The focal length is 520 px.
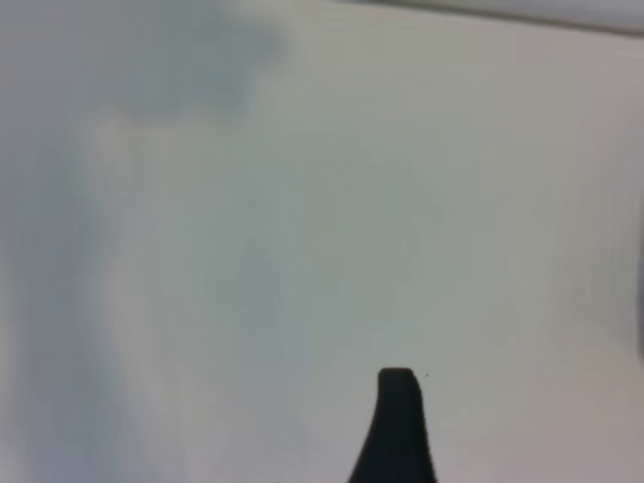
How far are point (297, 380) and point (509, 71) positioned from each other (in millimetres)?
289

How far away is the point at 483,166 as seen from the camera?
0.404 meters

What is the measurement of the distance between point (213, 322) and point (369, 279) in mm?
116

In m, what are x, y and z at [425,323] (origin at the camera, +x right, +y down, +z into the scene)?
(0.072, 0.071, 0.389)

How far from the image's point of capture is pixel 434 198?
396 millimetres

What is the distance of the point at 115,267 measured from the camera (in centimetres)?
35.6

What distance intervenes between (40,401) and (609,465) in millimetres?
421

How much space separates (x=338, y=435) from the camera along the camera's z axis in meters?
0.376

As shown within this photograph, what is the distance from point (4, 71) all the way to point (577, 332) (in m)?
0.457

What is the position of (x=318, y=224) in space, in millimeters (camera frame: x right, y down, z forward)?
(-7, -2, 380)

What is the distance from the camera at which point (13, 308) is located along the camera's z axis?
1.130ft

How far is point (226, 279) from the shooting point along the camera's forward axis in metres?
0.367

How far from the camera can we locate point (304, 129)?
0.384 m

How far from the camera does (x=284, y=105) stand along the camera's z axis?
1.256 ft

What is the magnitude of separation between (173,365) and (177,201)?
4.47 inches

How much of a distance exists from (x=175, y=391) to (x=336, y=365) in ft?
0.372

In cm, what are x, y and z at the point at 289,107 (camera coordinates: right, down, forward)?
(-2.9, -8.9, 38.3)

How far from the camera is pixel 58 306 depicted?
34.9 centimetres
